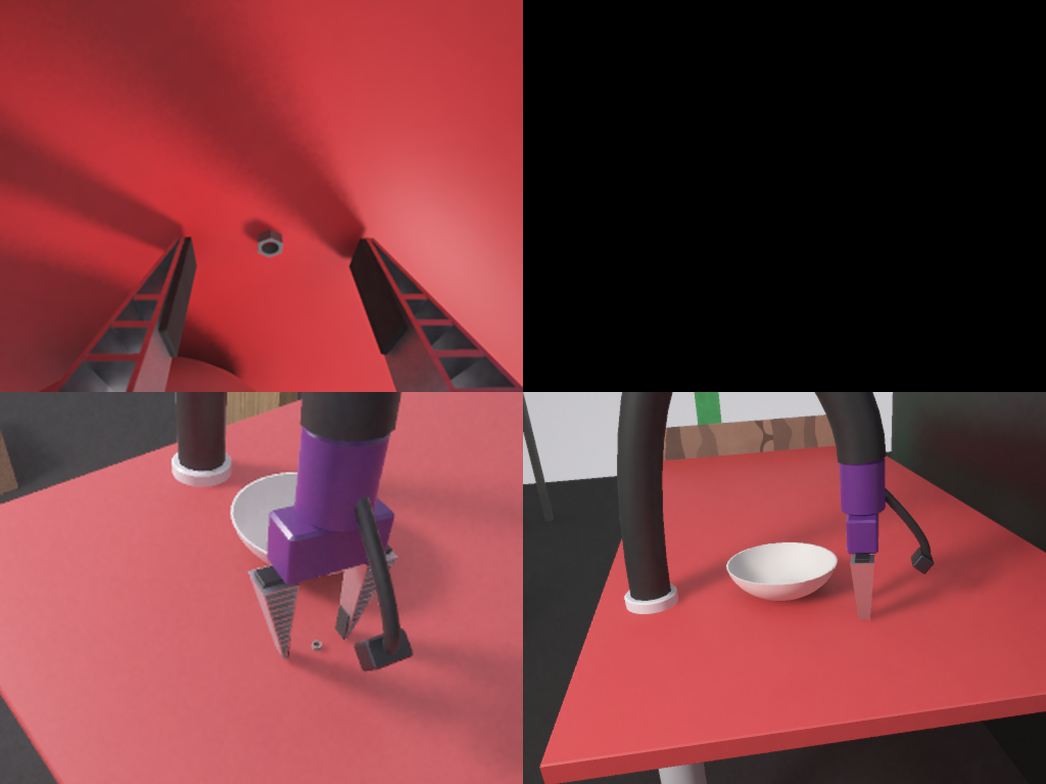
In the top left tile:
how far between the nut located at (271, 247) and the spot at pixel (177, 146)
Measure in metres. 0.053
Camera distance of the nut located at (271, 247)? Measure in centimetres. 10.2
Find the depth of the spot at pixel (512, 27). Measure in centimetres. 6.0
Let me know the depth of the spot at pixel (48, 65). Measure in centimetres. 6.3
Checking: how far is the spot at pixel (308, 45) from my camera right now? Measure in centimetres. 6.2
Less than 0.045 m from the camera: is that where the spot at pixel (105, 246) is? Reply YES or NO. NO
